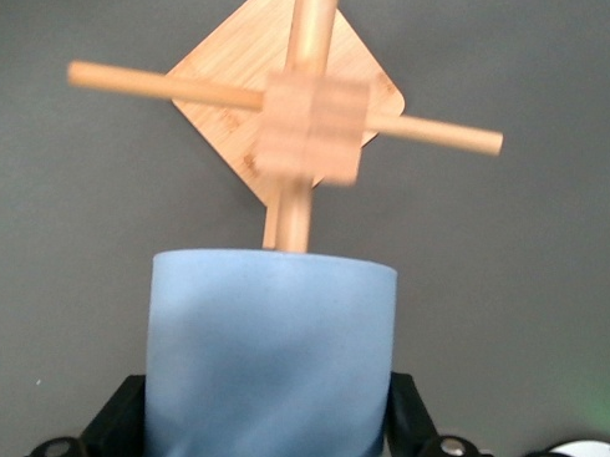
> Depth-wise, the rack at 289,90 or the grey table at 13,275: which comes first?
The rack.
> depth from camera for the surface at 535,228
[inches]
About 19.5 inches.
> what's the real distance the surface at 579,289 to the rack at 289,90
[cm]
About 51.0 centimetres.
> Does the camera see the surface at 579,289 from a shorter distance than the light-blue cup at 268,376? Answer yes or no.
No.
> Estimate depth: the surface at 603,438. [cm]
About 56.8 centimetres.
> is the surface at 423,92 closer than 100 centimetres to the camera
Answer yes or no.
Yes.
